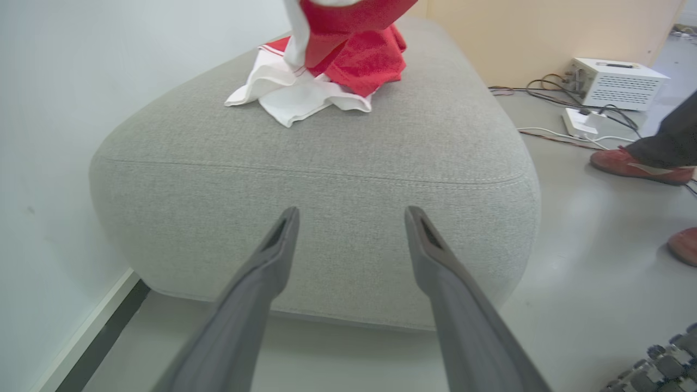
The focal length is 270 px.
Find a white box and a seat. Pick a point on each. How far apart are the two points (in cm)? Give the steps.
White box: pixel (615, 81), depth ≈ 102.0 cm
Seat: pixel (327, 179), depth ≈ 26.1 cm
Difference across the image ≈ 121.3 cm
Depth difference = 102.0 − 26.1 = 75.9 cm
Straight-line distance = √(difference across the image² + depth difference²) = √(121.3² + 75.9²) = 143.1 cm
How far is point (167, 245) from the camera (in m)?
0.305
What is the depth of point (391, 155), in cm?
26.4
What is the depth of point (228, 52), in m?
0.702
